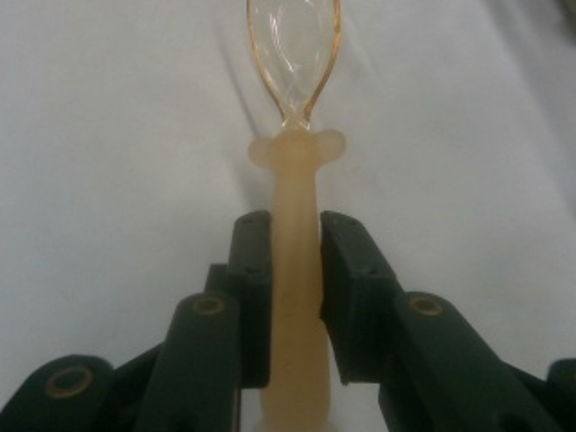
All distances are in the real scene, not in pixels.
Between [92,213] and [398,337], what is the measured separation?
103mm

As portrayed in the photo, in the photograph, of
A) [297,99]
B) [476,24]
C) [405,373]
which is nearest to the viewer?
[405,373]

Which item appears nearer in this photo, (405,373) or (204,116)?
(405,373)

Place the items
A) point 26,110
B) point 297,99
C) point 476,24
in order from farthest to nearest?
point 476,24 → point 26,110 → point 297,99

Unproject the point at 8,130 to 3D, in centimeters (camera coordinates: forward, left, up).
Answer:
(12.5, 9.4, 2.9)

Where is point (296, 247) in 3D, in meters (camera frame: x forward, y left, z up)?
(0.090, -0.002, -0.007)

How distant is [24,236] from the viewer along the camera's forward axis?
0.120 m

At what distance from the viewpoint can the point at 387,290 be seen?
0.239ft

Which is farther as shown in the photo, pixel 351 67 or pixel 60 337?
pixel 351 67

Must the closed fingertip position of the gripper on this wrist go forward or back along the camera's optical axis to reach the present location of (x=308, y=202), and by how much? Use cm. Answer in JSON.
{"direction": "back", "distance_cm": 2.1}

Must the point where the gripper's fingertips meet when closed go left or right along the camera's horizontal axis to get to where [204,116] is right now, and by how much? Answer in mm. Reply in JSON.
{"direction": "left", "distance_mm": 30}

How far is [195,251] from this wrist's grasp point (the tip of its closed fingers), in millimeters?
34

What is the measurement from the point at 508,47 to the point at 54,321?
183mm

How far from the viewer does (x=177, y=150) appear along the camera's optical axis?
0.130 meters

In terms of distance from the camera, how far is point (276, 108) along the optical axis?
136 mm

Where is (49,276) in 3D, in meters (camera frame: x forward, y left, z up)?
(0.119, 0.076, -0.019)

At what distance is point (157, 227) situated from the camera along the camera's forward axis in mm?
125

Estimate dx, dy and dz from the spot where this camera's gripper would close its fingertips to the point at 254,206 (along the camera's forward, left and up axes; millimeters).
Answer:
(17, 12, 10)

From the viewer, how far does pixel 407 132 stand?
0.456 feet

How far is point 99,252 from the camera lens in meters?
0.122

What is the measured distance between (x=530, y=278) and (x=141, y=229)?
0.425ft

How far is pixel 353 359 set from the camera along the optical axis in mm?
73

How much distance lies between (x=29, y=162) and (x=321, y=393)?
0.116 meters

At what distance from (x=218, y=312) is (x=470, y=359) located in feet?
0.126

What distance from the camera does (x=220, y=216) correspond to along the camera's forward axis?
0.420 feet

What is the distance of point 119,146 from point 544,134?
0.148m

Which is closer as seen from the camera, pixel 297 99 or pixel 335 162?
pixel 297 99
